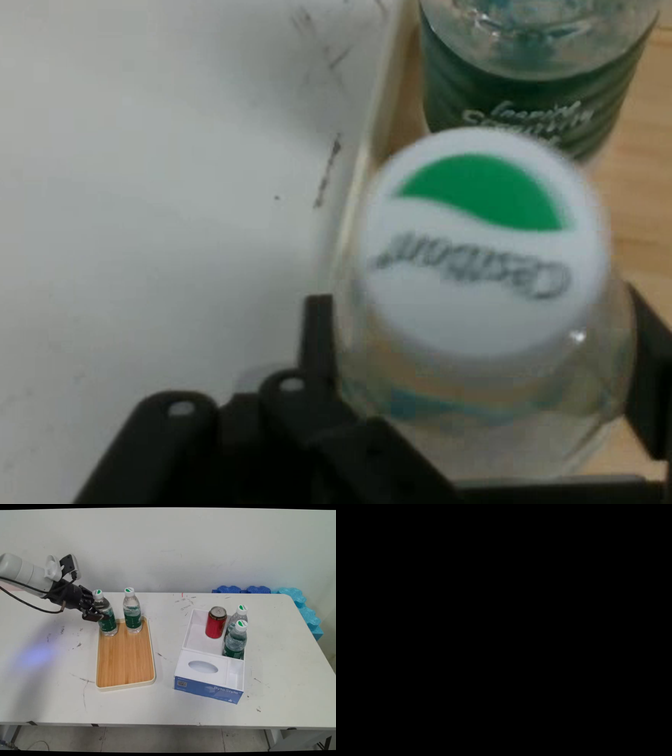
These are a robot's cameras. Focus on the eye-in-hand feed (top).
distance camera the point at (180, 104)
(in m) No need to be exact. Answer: Roughly 0.34 m from the viewpoint.
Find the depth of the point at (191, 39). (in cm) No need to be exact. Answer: Estimated at 35 cm.
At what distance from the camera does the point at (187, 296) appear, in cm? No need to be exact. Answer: 32 cm, roughly.
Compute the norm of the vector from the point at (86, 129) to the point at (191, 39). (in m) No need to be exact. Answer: approx 0.05 m
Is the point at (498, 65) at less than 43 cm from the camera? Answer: Yes
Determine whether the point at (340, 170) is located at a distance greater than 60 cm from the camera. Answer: No
